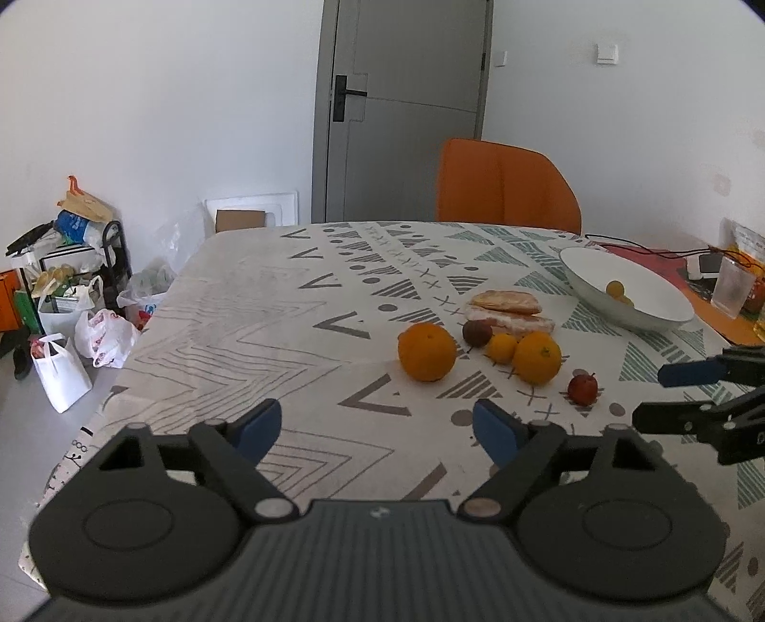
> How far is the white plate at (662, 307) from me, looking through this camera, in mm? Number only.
369
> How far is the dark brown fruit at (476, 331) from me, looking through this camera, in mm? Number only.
288
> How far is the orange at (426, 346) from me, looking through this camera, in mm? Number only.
241
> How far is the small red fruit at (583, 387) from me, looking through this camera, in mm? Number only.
233
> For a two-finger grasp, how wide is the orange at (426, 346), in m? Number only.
0.041
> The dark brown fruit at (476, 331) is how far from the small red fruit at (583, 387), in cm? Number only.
9.9
